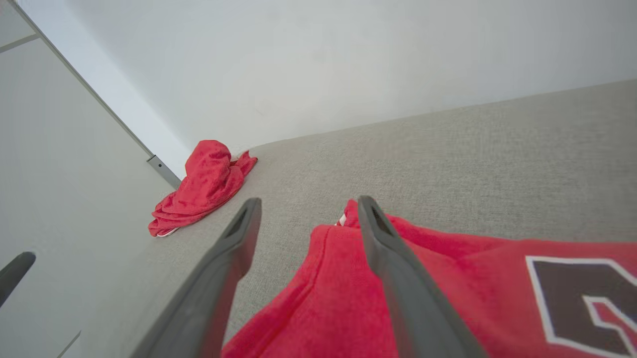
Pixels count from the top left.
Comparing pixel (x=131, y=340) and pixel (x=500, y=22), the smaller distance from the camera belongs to pixel (x=131, y=340).
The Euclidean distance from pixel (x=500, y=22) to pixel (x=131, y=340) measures 666 millimetres.
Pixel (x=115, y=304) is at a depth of 355 millimetres.
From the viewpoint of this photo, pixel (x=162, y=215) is 423 millimetres away.
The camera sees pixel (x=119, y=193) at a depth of 936 millimetres.
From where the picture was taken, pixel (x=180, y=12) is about 622 millimetres away.
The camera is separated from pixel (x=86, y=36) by 836 millimetres.
